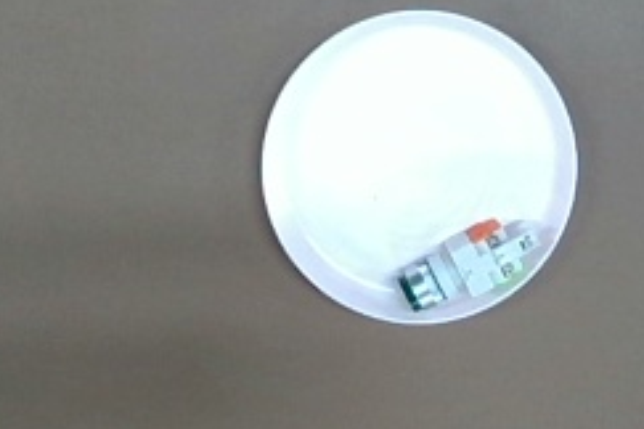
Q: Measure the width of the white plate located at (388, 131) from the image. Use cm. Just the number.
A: 18.8
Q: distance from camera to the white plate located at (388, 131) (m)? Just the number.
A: 0.613
